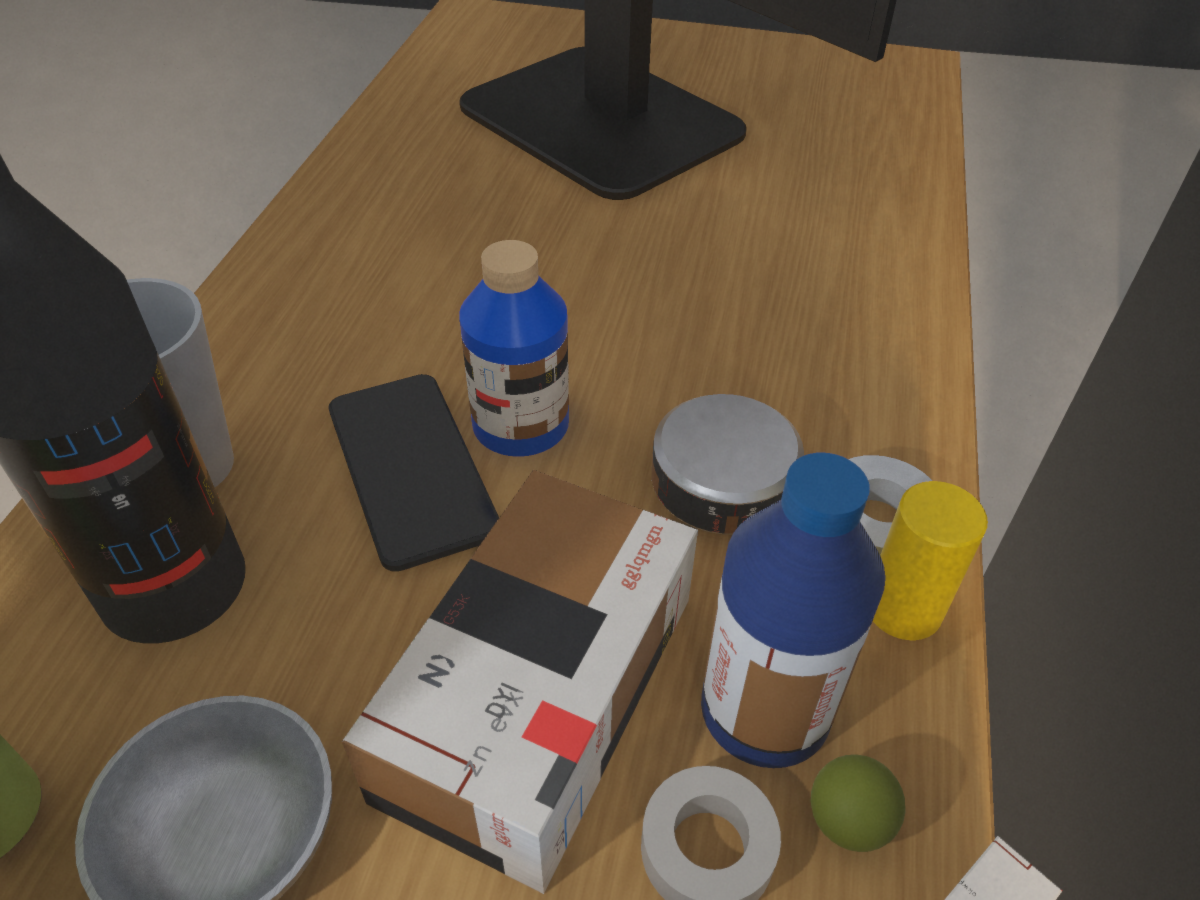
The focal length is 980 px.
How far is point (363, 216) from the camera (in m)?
0.760
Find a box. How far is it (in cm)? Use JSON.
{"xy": [525, 677], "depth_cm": 41.6}
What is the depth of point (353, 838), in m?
0.430
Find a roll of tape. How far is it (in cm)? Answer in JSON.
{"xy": [725, 803], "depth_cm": 42.8}
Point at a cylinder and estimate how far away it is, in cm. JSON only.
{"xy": [927, 557], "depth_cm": 45.4}
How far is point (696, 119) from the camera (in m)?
0.850
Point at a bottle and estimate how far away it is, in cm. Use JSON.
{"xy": [792, 615], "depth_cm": 37.0}
